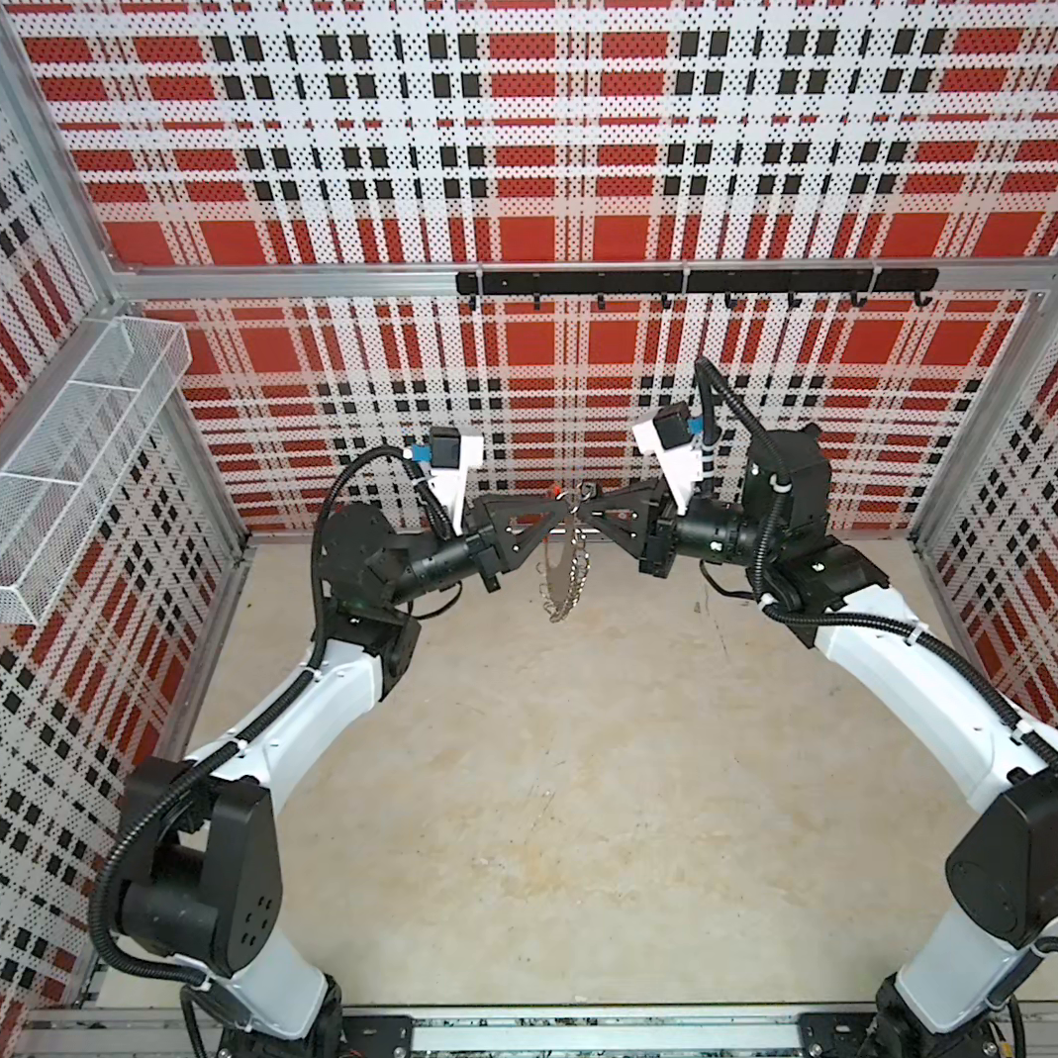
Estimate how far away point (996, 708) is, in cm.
49.2
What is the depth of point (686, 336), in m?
1.02
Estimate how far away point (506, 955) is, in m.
0.82
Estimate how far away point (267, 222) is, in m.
0.89
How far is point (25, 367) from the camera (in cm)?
79.7
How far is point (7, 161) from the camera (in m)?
0.78
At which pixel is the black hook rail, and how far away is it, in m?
(861, 282), 0.910 m
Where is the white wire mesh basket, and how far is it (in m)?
(9, 562), 0.698 m
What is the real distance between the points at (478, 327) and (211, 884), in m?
0.79
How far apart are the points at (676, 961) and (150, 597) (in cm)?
85.9
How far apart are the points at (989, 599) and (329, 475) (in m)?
1.07
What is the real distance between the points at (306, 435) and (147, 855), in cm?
80.8
